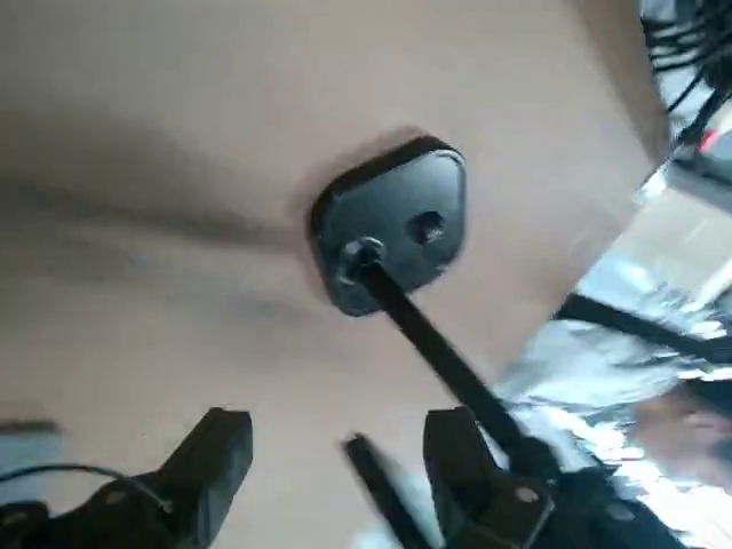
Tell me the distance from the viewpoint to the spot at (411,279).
356 mm
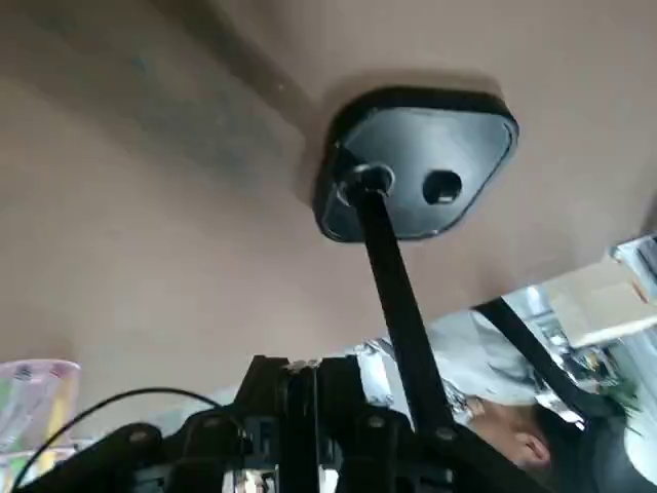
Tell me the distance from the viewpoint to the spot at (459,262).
447 mm
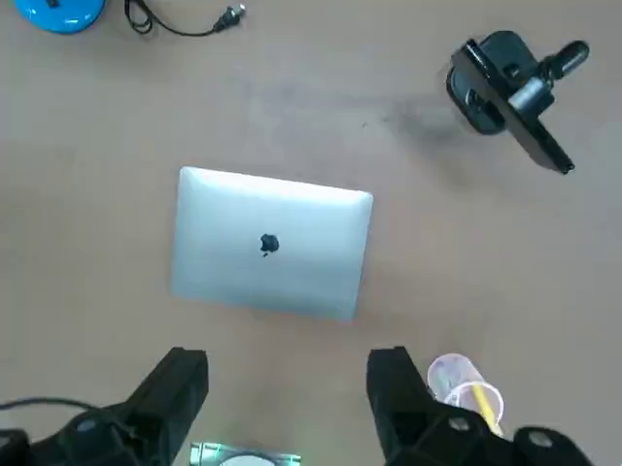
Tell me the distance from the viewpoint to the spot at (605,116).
578 mm
